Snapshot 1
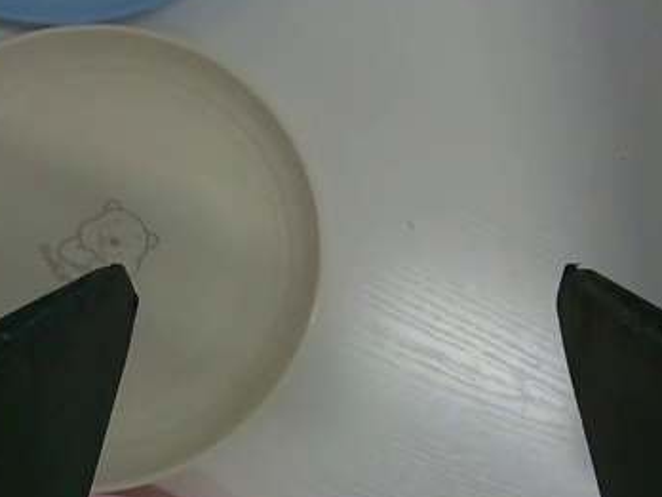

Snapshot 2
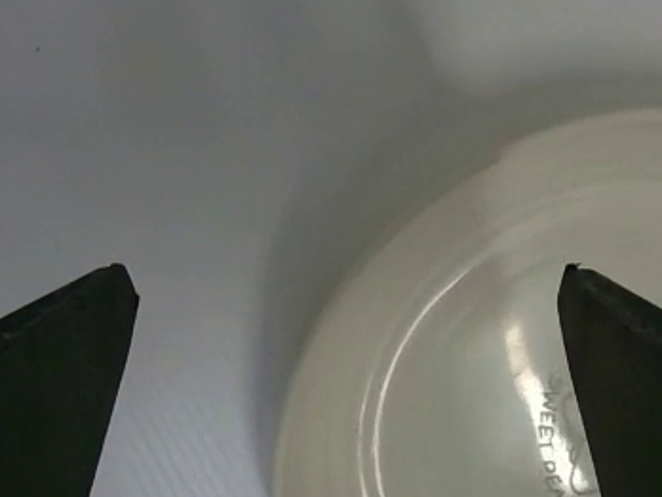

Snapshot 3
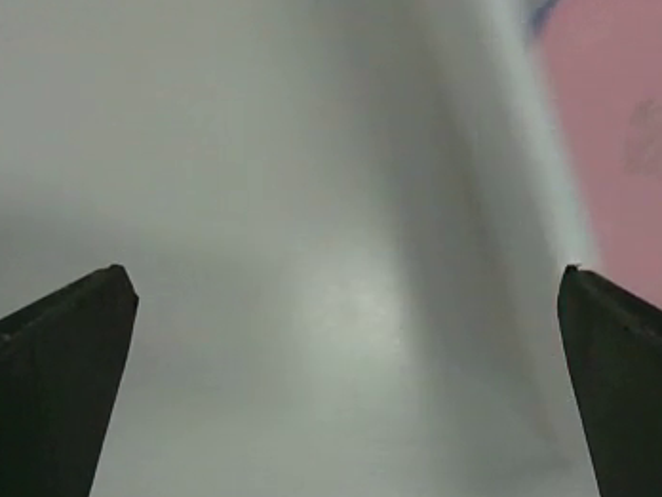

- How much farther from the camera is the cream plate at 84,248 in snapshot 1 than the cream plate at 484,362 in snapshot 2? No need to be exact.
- 132 mm.
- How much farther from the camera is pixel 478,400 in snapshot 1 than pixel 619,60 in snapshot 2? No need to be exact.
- 161 mm.
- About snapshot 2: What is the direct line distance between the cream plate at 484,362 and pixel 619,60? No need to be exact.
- 91 mm.
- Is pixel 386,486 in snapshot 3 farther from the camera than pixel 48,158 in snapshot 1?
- Yes.
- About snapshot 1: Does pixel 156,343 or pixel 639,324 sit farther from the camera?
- Pixel 156,343.
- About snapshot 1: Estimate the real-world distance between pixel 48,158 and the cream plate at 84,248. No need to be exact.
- 44 mm.
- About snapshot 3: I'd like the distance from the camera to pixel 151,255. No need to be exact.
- 396 mm.
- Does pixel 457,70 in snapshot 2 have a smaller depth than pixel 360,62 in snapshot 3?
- Yes.
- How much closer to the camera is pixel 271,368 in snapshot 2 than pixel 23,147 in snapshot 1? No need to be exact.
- 130 mm.
